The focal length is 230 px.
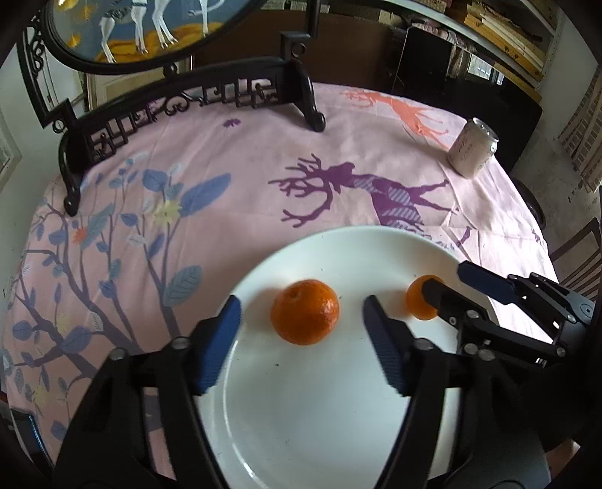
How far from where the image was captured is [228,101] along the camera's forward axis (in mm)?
279

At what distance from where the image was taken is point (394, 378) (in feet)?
0.229

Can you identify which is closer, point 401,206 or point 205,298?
point 205,298

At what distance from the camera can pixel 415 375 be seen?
6.2cm

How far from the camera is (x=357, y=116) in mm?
342

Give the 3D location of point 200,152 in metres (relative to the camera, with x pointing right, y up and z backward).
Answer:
(-0.125, 0.107, -0.256)

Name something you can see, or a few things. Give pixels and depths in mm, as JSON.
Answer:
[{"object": "mandarin", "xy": [305, 311], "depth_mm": 135}, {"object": "white plate", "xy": [320, 433], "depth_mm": 123}]

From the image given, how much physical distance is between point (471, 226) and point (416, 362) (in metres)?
0.251

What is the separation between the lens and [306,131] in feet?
0.985

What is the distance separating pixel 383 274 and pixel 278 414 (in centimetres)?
13.9

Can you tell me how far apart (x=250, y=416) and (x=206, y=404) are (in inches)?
1.41

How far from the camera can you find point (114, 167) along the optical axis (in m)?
0.233

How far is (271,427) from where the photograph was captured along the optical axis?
0.121 metres

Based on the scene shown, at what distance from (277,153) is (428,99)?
7.509 feet

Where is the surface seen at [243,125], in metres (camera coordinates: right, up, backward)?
(-0.081, 0.161, -0.293)

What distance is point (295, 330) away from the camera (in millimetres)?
135

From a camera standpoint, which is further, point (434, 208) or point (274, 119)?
point (274, 119)

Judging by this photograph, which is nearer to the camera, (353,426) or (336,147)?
(353,426)
